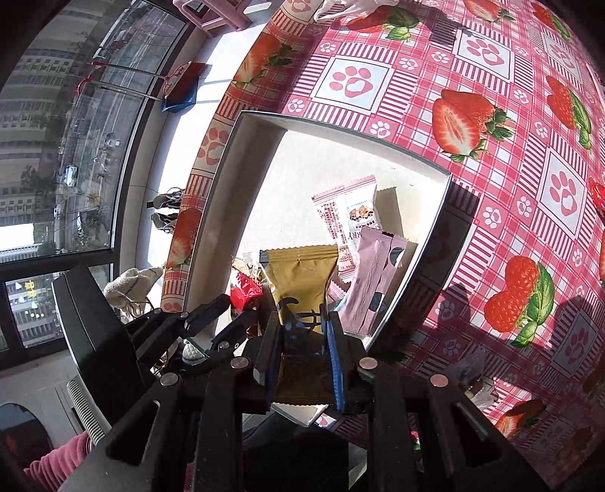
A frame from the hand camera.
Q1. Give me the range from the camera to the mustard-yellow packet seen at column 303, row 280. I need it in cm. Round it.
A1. 11 centimeters.

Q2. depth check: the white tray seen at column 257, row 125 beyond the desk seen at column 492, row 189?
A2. Yes.

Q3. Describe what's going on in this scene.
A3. A black gripper is holding a gold-coloured packet over an open white box with several other small wrapped items in it. The box sits on a red and white tablecloth printed with strawberries and paw prints. Large windows to the left look out over a street, and sunlight falls across the table.

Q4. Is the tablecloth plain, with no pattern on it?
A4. No, it's patterned.

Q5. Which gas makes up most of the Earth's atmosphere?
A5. Nitrogen.

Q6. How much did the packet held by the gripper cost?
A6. I can't tell what it cost from the photo.

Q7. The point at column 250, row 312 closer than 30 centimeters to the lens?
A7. Yes.

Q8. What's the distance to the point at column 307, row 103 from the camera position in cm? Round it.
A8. 22 centimeters.

